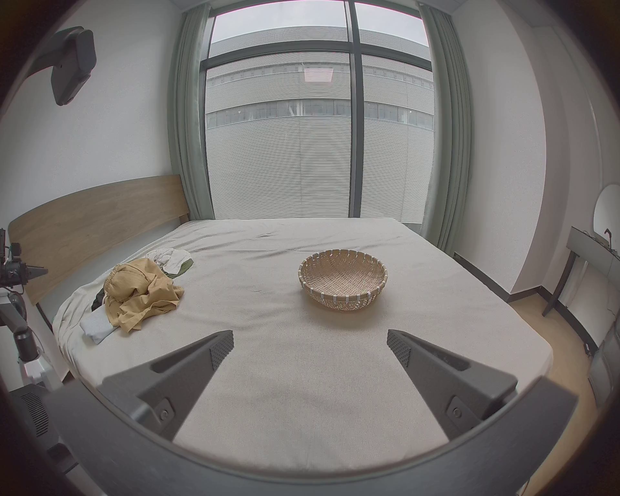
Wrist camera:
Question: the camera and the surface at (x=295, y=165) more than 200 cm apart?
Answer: no

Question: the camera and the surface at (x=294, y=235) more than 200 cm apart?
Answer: no

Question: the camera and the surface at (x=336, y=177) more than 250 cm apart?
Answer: no

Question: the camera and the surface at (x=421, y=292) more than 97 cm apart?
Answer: no

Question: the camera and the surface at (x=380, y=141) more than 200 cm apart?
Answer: no

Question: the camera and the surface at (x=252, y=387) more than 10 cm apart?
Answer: yes

